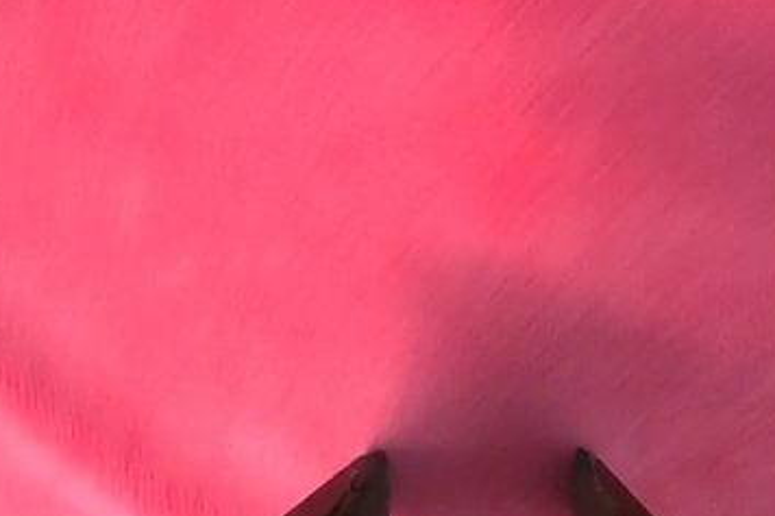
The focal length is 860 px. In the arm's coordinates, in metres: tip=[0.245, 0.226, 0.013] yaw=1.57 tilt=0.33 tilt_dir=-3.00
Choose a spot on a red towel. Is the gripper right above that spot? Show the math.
Red towel: pixel (220, 173)
Going straight down, the gripper lands at: (477, 469)
Offset right in the picture ≈ -0.036 m
Offset up in the picture ≈ 0.054 m
Picture right, in the arm's axes = (cos(yaw), sin(yaw)) = (cos(1.57), sin(1.57)) = (0.001, 1.000)
Picture up, in the arm's axes = (-sin(yaw), cos(yaw)) = (-1.000, 0.001)
Move = offset right × picture right + offset up × picture up = -0.036 × (0.001, 1.000) + 0.054 × (-1.000, 0.001) = (-0.054, -0.036) m
Target = tip + move = (0.245, 0.226) + (-0.054, -0.036) = (0.191, 0.190) m
Distance to move = √((-0.054)² + (-0.036)²) = 0.065 m
Lined up (within 0.02 m)? 0.065 ≥ 0.02, so no
